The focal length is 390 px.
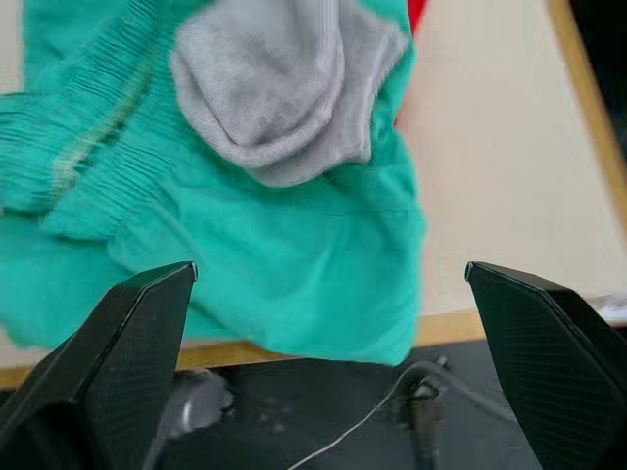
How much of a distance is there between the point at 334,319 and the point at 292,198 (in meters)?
0.061

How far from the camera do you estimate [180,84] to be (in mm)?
182

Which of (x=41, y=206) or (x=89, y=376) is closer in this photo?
(x=89, y=376)

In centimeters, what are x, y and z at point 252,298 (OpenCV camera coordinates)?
(-2.7, 2.9, 17.1)

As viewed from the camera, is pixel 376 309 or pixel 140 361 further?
pixel 376 309

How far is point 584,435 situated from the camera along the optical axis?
0.062m

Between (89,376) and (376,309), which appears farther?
(376,309)

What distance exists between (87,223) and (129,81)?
3.00 inches

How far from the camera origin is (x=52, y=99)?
18.6cm

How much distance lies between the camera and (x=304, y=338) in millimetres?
167

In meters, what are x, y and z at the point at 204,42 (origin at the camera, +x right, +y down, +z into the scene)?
(-0.051, -0.089, 0.178)

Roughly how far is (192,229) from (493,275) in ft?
0.430

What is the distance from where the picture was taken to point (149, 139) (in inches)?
7.30

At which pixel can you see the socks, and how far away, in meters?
(268, 83), 0.172 meters

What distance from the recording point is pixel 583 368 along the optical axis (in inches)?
2.44

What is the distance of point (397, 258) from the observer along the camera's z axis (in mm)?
171

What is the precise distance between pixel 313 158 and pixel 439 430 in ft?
2.766

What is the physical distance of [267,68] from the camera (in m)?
0.173
